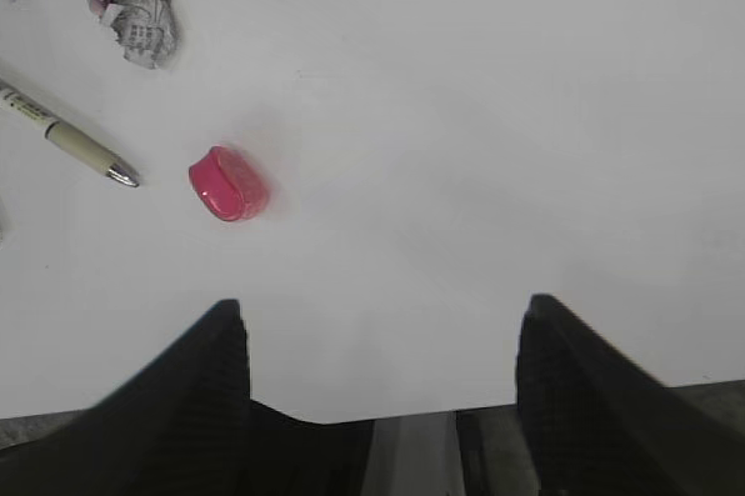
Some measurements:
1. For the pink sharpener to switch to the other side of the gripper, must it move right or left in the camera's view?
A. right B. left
A
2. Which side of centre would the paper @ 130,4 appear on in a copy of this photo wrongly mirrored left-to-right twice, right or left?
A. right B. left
B
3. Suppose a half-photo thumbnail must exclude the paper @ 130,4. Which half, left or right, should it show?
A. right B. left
A
